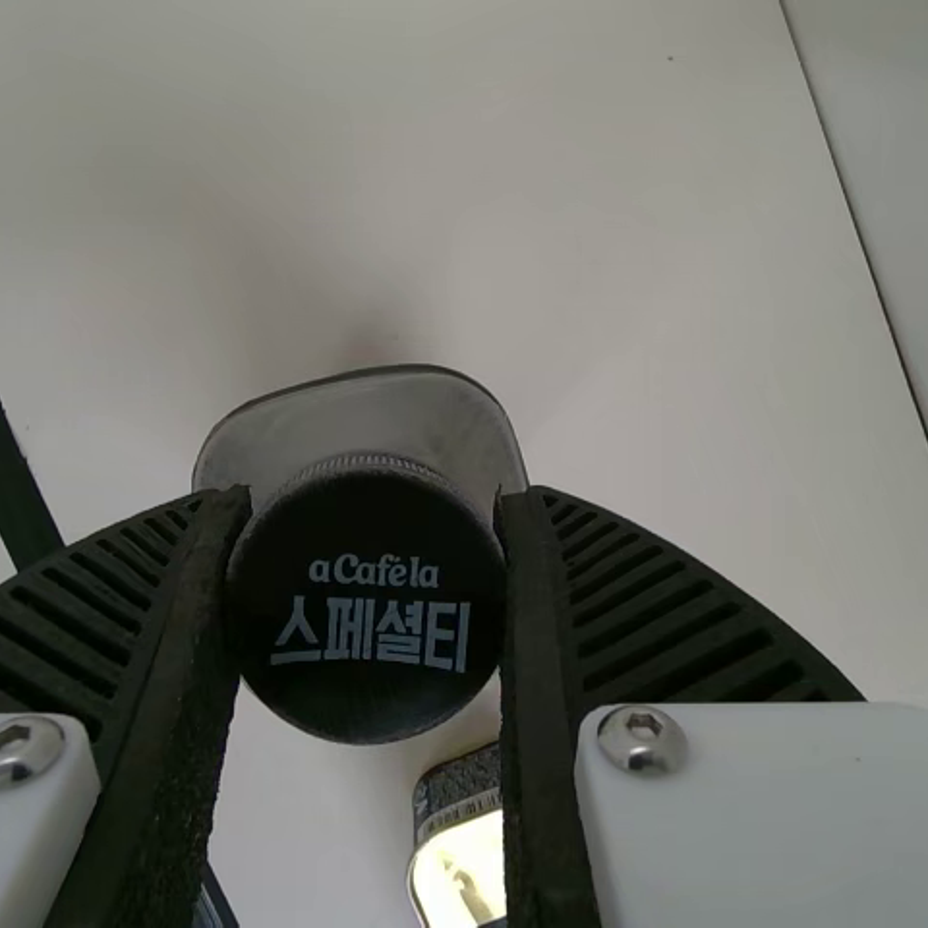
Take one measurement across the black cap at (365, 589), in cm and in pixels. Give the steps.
True size ~ 3.7 cm
Opposite edges: (365, 455), (365, 743)
Size in pixels = 743 - 455 = 288 px
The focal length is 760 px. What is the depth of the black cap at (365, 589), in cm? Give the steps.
Distance from the camera = focal length * true size / size in pixels = 760 * 3.7 / 288 = 9.8 cm
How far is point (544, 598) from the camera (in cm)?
9.1
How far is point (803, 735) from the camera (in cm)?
6.3
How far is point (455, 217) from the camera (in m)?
0.258
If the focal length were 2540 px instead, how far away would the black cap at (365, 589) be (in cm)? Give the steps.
Distance from the camera = focal length * true size / size in pixels = 2540 * 3.7 / 288 = 32.6 cm
